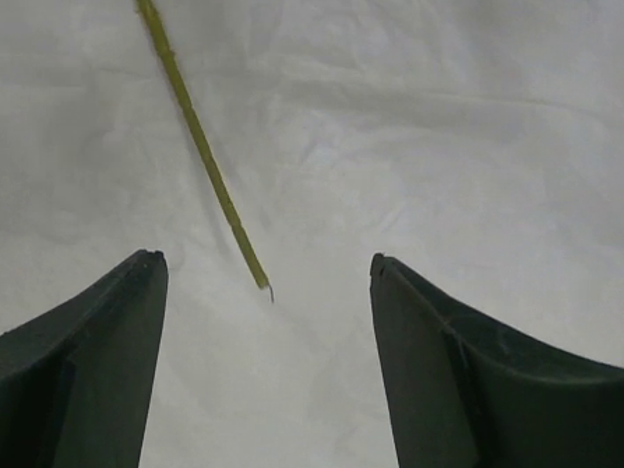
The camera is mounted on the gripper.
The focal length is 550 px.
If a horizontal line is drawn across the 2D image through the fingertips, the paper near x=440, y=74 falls above it.
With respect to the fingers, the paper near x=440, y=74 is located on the right.
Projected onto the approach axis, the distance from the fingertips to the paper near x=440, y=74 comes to 0.140 meters.
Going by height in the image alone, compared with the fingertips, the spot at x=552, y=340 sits lower.
